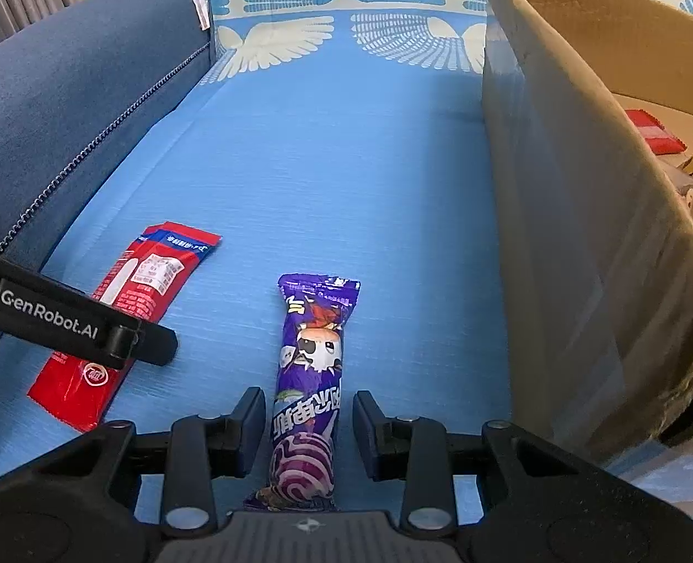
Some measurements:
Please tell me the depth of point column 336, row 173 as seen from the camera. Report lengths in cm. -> The camera is 29 centimeters from point column 336, row 173.
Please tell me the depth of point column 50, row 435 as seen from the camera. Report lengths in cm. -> The camera is 17 centimeters from point column 50, row 435.
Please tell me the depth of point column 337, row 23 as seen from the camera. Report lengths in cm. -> The camera is 48 centimeters from point column 337, row 23.
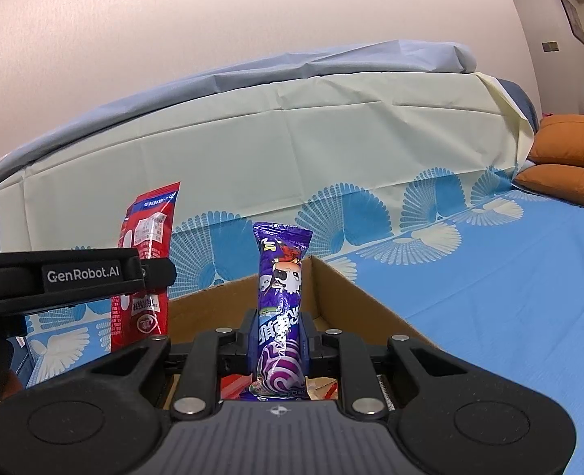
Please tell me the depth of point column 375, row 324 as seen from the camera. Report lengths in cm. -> The camera is 28 centimeters from point column 375, row 324.
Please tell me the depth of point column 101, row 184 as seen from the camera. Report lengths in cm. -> The camera is 53 centimeters from point column 101, row 184.
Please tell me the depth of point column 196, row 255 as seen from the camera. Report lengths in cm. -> The camera is 59 centimeters from point column 196, row 255.
